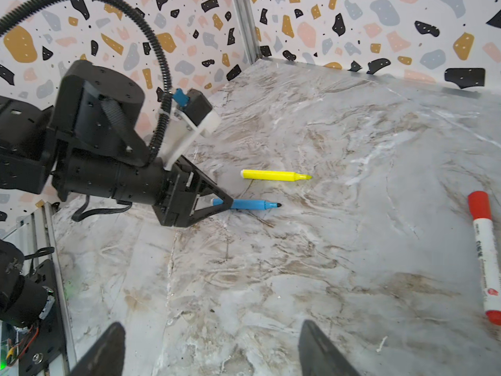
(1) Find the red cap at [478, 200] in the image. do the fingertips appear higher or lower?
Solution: The fingertips are lower in the image.
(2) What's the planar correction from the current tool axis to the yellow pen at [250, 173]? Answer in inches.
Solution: Move the gripper 2.9 inches right and 4.4 inches down.
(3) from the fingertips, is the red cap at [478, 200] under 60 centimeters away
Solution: yes
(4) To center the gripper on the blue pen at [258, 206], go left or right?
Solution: It's right for the blue pen at [258, 206].
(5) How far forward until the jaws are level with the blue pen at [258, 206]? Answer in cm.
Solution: It's 30.1 centimeters.
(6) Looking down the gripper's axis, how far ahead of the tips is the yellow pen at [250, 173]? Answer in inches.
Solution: 14.5 inches forward.
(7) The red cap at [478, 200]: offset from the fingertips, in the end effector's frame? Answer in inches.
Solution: The TCP reaches the red cap at [478, 200] after a tool-frame translation of 12.4 inches right, 2.7 inches down and 8.0 inches forward.
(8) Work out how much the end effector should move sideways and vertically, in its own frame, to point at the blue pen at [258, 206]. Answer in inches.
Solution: To line the gripper up with the blue pen at [258, 206] in its own frame, it should move 3.1 inches right and 5.3 inches down.
